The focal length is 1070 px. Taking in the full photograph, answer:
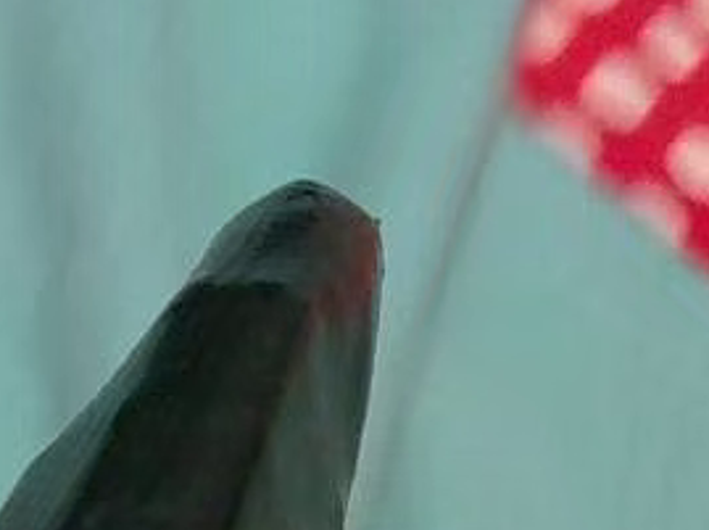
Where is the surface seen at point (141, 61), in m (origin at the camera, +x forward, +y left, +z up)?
(0.212, 0.040, 0.039)

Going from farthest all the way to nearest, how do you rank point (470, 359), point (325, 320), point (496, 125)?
point (496, 125) > point (470, 359) > point (325, 320)

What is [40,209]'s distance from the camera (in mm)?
191

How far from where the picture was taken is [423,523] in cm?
18.0

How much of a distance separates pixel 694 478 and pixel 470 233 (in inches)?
2.61

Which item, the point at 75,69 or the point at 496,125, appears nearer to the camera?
the point at 75,69

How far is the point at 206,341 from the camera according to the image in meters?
0.074

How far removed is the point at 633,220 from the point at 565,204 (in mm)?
18

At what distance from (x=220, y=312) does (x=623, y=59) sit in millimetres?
214

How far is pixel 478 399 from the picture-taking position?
0.650ft

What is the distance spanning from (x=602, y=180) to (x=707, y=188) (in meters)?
0.031

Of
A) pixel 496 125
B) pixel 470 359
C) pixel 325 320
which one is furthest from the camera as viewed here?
pixel 496 125

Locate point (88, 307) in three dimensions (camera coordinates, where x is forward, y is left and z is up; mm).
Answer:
(180, 41, -6)

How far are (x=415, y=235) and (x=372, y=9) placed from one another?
0.202ft

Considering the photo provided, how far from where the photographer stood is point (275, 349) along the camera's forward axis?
0.238 feet

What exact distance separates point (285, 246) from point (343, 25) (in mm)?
157

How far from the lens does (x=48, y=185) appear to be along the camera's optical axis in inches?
7.62

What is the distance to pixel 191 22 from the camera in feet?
0.729

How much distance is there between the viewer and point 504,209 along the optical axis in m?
0.226

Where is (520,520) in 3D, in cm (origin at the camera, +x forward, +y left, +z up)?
(18.7, -2.9, -4.4)

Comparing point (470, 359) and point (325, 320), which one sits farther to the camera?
point (470, 359)

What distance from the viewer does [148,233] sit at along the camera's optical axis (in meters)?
0.189
